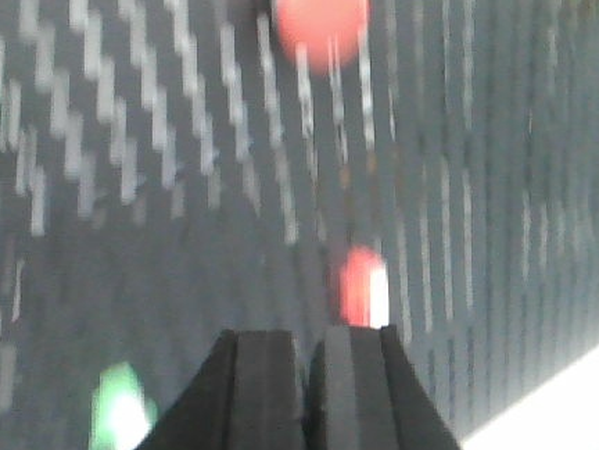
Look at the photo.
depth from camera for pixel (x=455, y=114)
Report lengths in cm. 35.1 centimeters
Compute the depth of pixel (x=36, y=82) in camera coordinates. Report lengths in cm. 23.2 centimeters
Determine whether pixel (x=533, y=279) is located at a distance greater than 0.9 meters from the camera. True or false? false
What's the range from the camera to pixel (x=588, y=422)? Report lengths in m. 0.485 meters
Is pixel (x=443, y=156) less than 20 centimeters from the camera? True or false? false
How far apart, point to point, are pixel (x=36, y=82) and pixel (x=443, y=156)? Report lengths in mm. 206 millimeters
